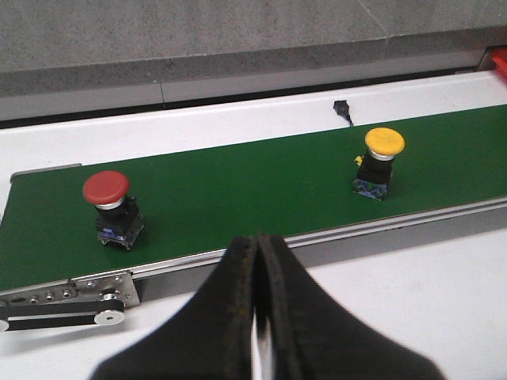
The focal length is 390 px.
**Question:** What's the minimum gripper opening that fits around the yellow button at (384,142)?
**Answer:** 3.8 cm

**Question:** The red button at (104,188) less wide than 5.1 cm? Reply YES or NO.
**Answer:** YES

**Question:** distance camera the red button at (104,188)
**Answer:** 34.0 cm

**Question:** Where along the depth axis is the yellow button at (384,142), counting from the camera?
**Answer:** 39.2 cm

